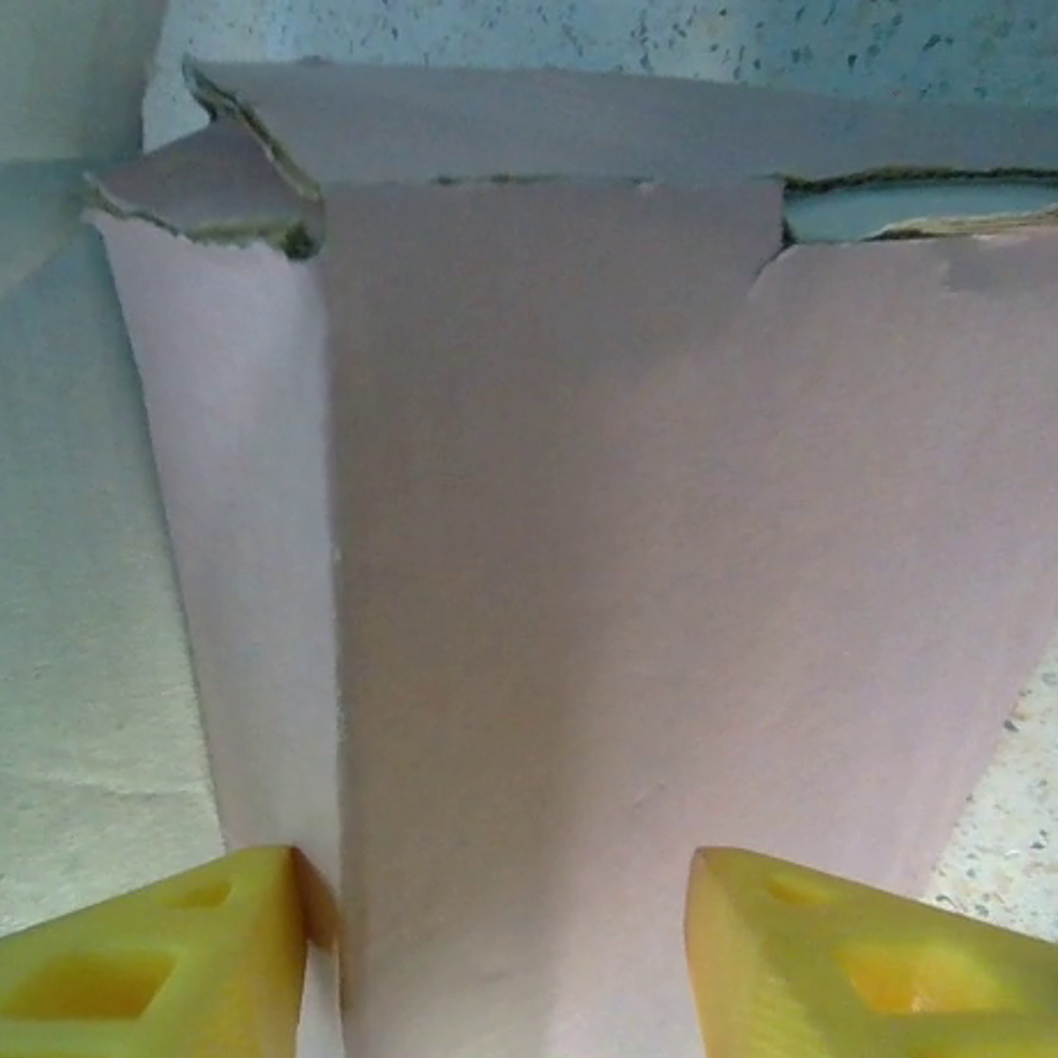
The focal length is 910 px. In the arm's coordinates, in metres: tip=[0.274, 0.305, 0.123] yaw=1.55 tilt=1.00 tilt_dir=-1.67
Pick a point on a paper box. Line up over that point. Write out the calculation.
Paper box: pixel (646, 448)
Spot straight below the gripper: (556, 871)
Offset right in the picture ≈ 0.009 m
Offset up in the picture ≈ 0.048 m
Picture right, in the arm's axes = (cos(yaw), sin(yaw)) = (cos(1.55), sin(1.55)) = (0.021, 1.000)
Picture up, in the arm's axes = (-sin(yaw), cos(yaw)) = (-1.000, 0.021)
Move = offset right × picture right + offset up × picture up = 0.009 × (0.021, 1.000) + 0.048 × (-1.000, 0.021) = (-0.048, 0.010) m
New position = tip + move = (0.274, 0.305) + (-0.048, 0.010) = (0.226, 0.315) m
Distance to move = √((-0.048)² + 0.010²) = 0.049 m
Lined up already (within 0.02 m)? 0.049 ≥ 0.02, so no
